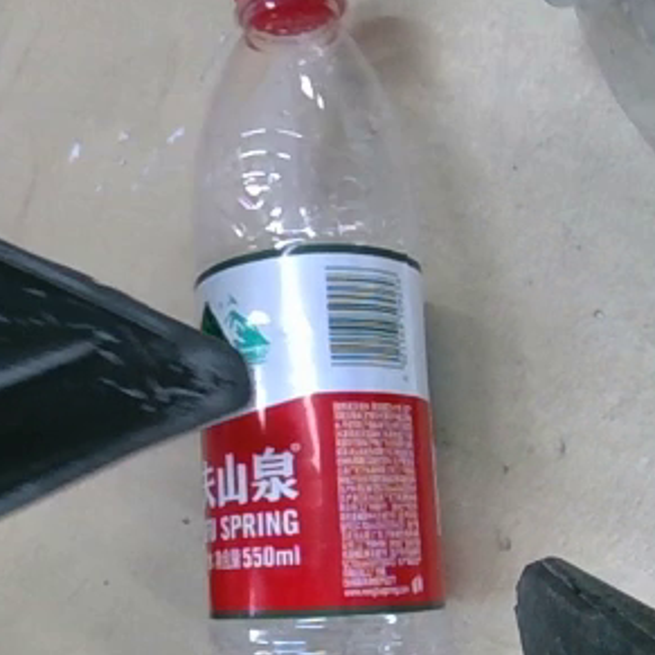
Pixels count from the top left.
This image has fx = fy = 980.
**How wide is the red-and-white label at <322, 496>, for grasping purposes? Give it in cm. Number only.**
5.6

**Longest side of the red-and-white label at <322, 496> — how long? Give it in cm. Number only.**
8.9

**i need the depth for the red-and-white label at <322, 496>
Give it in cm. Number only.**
23.3

